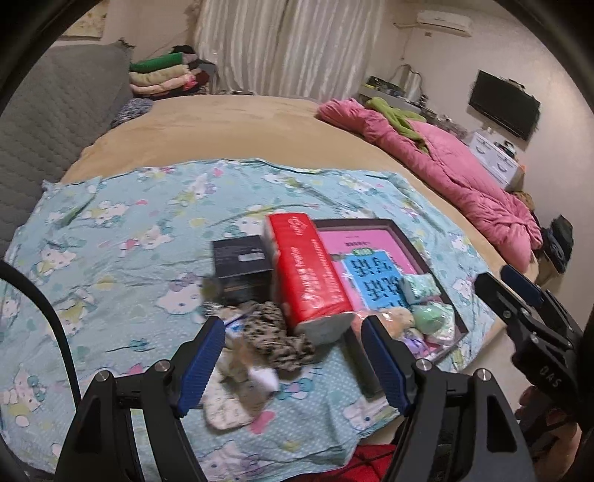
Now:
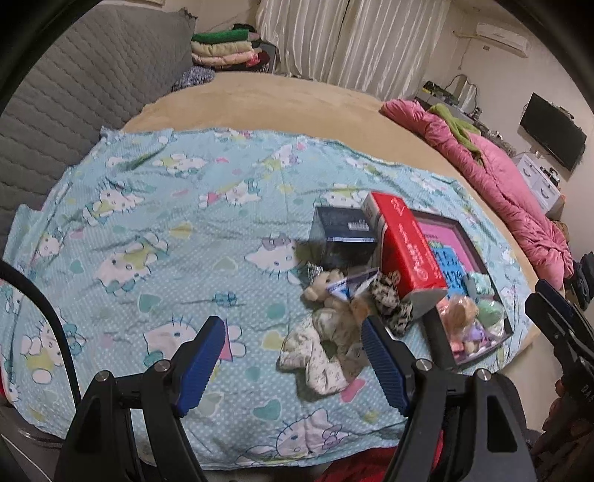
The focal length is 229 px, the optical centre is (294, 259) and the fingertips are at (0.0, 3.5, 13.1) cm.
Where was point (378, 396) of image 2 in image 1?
[293, 426]
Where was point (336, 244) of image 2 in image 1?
[233, 279]
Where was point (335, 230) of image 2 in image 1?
[226, 265]
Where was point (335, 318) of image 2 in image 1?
[229, 356]
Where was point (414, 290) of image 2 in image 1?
[303, 321]
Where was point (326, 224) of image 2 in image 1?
[218, 261]
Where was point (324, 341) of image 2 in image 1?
[226, 378]
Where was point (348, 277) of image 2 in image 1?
[240, 313]
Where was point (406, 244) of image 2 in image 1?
[298, 269]
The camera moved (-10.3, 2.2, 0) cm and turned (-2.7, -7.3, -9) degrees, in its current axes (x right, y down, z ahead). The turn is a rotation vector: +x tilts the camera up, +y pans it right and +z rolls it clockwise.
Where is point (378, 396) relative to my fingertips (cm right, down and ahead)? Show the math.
Match in image 1: (293, 426)
Lens distortion: too large to triangulate
Depth by eye ≈ 22.2 cm
Right of the camera ≈ 9.9 cm
Down from the camera ≈ 16.3 cm
From the fingertips = (right, down, depth) - fingertips = (9.9, 16.3, 22.2) - (0.0, 3.5, 13.1) = (9.9, 12.8, 9.1) cm
Would closing now pinch that exact spot? no
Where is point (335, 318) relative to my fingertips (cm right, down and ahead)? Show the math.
Match in image 1: (229, 356)
Lens distortion: too large to triangulate
Depth by eye ≈ 24.5 cm
Right of the camera ≈ 4.5 cm
Down from the camera ≈ 6.6 cm
From the fingertips = (right, down, depth) - fingertips = (4.5, 6.6, 24.5) - (0.0, 3.5, 13.1) = (4.5, 3.1, 11.4) cm
Would closing now pinch that exact spot? no
